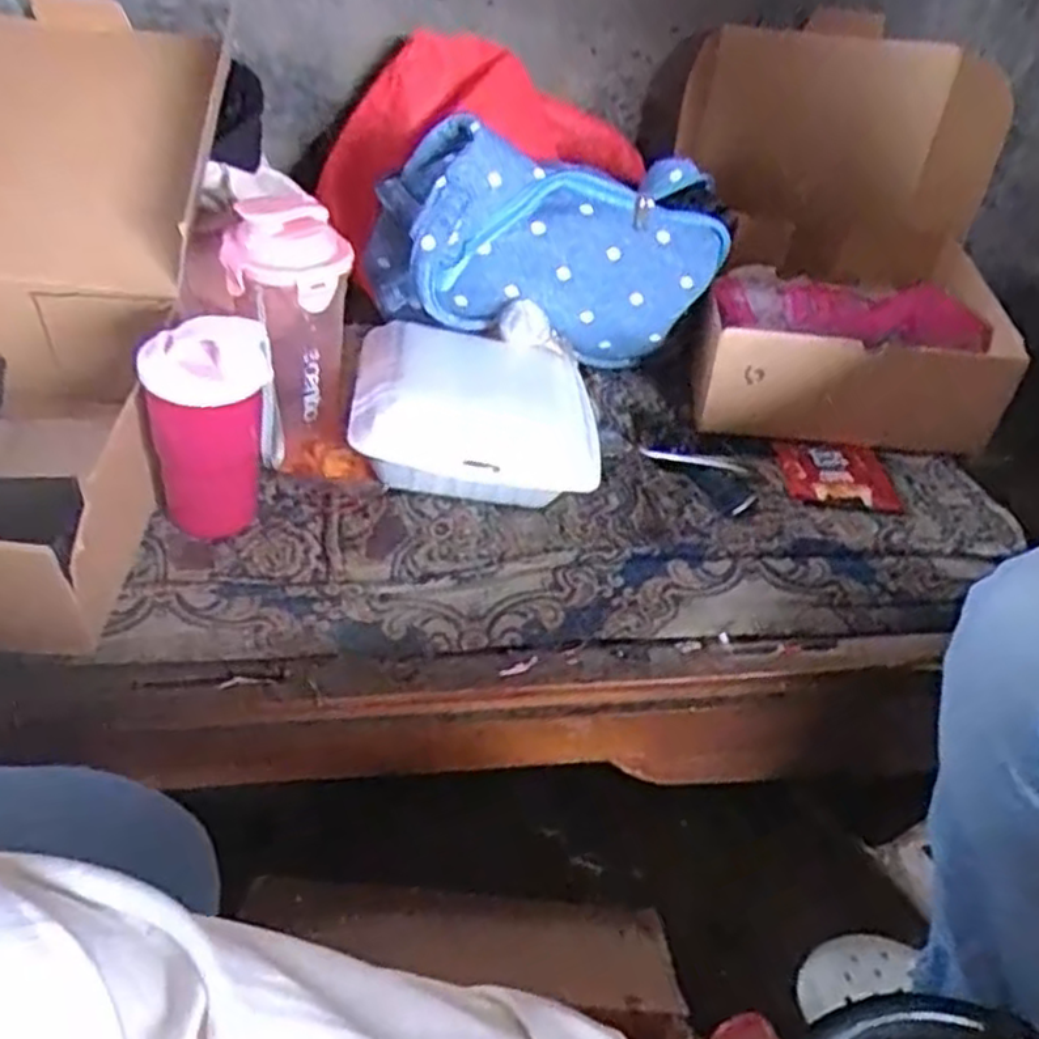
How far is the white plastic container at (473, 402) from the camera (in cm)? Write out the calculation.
Edge pixels: (351, 401), (599, 442)
Real size ≈ 19.8 cm
Apparent size = √((599 - 351)² + (442 - 401)²) = 251 px
Focal length ≈ 910 px
Depth = focal length · real size / apparent size = 910 · 19.8 / 251 = 71.8 cm
